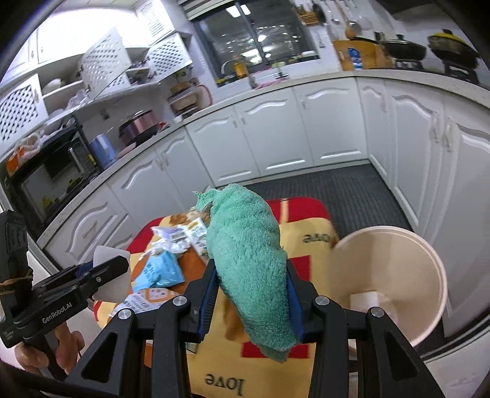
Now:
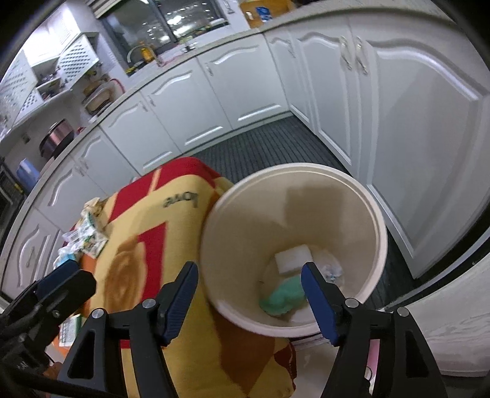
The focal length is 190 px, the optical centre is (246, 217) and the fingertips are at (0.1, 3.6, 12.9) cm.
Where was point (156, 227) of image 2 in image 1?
[299, 257]
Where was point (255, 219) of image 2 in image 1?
[349, 264]
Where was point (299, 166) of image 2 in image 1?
[397, 230]
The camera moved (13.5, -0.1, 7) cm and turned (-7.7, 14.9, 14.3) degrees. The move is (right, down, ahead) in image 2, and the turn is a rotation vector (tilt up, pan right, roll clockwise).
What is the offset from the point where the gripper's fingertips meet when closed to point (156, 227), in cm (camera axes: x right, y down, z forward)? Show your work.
In image 1: (299, 257)
Lens distortion: too large to triangulate
Depth ≈ 23.6 cm
Right of the camera ≈ -12.3 cm
Down from the camera ≈ 1.3 cm
Offset = (right, down, depth) − fingertips = (-12.3, 1.3, 23.6) − (0.1, 3.6, 12.9) = (-12.4, -2.3, 10.7) cm
Would the fingertips close on that exact spot? no
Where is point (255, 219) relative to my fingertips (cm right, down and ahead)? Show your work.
In image 1: (349, 264)
Lens distortion: too large to triangulate
Depth ≈ 36.9 cm
Right of the camera = (x − centre x) × depth ÷ focal length = (255 − 246) × 36.9 ÷ 190 = 1.7 cm
Down from the camera = (y − centre y) × depth ÷ focal length = (219 − 217) × 36.9 ÷ 190 = 0.4 cm
Offset = (right, down, depth) − fingertips = (1.7, 0.4, 36.9) − (0.1, 3.6, 12.9) = (1.6, -3.2, 24.0) cm
Would the fingertips close on that exact spot? no
